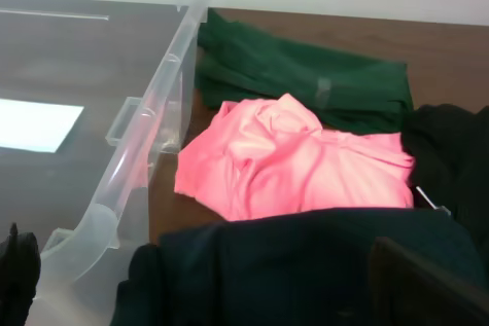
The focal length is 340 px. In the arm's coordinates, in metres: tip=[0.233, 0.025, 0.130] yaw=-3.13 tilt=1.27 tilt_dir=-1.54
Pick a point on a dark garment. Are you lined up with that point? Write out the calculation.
Dark garment: at (309, 264)
Spot straight below the gripper: below the image
Error right in the image ≈ 0.058 m
Error up in the image ≈ 0.047 m
Image right, in the arm's axes = (cos(yaw), sin(yaw)) = (cos(-3.13), sin(-3.13)) = (-1.000, -0.012)
Image up, in the arm's axes = (-sin(yaw), cos(yaw)) = (0.012, -1.000)
Move = error right × image right + error up × image up = 0.058 × (-1.000, -0.012) + 0.047 × (0.012, -1.000) = (-0.057, -0.048) m
Target = tip + move = (0.233, 0.025) + (-0.057, -0.048) = (0.176, -0.023) m
Length of the move = √((-0.057)² + (-0.048)²) = 0.075 m
Lined up (within 0.02 m)? 0.075 ≥ 0.02, so no
